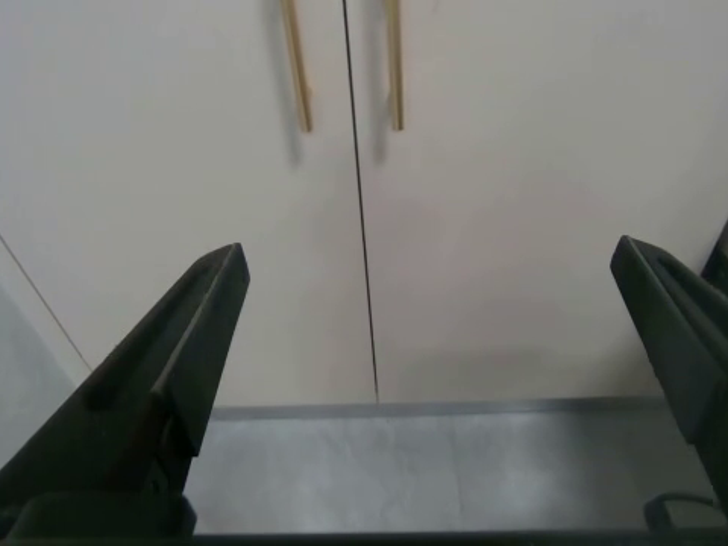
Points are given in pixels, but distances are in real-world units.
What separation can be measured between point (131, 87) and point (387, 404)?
1.764ft

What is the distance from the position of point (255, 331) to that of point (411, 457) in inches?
12.43

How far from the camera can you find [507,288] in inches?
21.54

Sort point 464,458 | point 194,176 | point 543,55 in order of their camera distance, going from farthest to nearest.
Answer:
point 464,458 > point 194,176 > point 543,55

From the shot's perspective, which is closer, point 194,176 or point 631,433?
point 194,176

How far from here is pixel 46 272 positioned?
547mm

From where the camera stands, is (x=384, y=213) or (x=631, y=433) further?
(x=631, y=433)

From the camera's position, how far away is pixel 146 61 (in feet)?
1.327

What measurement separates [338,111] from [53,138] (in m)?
0.252

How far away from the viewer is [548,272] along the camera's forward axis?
53.2 cm

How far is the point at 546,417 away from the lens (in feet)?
2.485

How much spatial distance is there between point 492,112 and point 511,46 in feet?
0.180

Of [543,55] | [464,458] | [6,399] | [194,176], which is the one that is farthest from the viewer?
[464,458]

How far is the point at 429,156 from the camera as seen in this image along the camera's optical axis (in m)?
0.449

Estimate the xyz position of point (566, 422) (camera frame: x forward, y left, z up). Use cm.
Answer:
(74.9, -31.7, -23.4)

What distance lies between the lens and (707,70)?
39.4 centimetres

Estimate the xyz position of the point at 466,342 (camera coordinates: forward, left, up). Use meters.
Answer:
(0.603, -0.127, -0.085)

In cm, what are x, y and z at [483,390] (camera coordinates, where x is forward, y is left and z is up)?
(66.1, -16.2, -16.0)

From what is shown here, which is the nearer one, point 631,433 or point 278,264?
point 278,264

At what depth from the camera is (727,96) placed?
407mm

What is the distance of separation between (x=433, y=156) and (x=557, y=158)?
11.5 centimetres

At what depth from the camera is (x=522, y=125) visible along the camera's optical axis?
1.401ft

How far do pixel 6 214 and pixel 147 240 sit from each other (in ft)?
0.434
